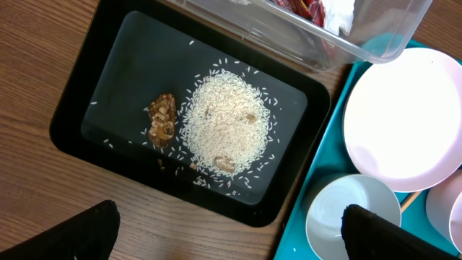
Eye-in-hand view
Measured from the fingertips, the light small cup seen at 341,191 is 27.0 centimeters away.
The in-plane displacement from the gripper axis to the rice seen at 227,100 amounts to 0.6 centimeters left and 2.2 centimeters down.
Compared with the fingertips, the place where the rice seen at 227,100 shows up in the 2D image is higher.
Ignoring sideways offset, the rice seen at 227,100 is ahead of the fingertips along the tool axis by 20.4 centimeters.
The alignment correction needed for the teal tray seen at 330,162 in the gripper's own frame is 13.5 centimeters right and 10.6 centimeters down.
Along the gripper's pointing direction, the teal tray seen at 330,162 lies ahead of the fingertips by 19.5 centimeters.
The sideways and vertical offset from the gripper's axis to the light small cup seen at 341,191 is 14.8 centimeters right and 14.0 centimeters down.
